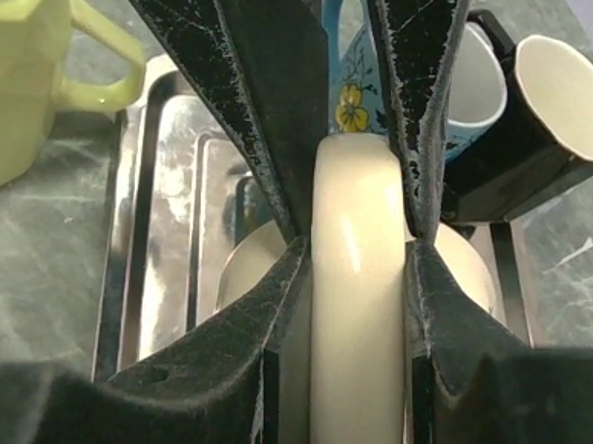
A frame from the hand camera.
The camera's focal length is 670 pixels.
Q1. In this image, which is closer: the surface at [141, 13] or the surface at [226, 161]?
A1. surface at [141, 13]

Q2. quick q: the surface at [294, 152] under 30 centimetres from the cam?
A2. yes

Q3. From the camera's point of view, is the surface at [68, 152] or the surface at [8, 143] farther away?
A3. surface at [68, 152]

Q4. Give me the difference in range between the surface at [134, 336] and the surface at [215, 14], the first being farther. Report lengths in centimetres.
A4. 18.3

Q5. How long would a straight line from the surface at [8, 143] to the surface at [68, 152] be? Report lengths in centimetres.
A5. 4.8

